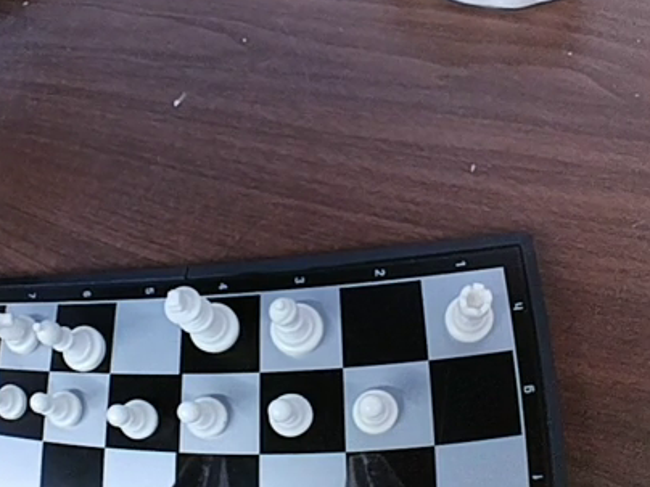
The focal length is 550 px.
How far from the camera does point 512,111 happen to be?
0.818 ft

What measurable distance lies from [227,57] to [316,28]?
5.3 cm

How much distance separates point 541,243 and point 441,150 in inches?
2.49

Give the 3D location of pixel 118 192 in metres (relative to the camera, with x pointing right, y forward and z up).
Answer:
(-0.106, 0.265, 0.025)

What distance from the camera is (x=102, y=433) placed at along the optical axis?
0.657ft

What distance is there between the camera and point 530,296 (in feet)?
0.651

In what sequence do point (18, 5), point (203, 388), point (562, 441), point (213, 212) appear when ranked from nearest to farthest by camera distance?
point (562, 441)
point (203, 388)
point (213, 212)
point (18, 5)

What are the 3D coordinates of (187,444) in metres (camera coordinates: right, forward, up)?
(-0.051, 0.195, -0.078)

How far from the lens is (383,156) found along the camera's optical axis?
25.0 cm

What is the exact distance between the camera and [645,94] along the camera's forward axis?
0.794 ft

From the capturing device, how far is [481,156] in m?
0.243

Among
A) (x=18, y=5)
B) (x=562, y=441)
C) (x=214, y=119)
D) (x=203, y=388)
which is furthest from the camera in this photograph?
(x=18, y=5)

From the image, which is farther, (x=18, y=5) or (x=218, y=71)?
(x=18, y=5)

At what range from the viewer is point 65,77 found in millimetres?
307

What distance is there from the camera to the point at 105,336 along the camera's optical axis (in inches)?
8.56

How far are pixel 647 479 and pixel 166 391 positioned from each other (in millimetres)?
194

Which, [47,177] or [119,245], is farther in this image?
[47,177]

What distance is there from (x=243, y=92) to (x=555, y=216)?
16.8cm

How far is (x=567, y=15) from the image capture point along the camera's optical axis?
269 millimetres

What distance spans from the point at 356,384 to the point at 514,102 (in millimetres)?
155

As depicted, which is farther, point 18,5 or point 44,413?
point 18,5

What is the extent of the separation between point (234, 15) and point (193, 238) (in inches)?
5.74

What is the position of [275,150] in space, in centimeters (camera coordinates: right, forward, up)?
(-2.4, 26.1, 4.5)
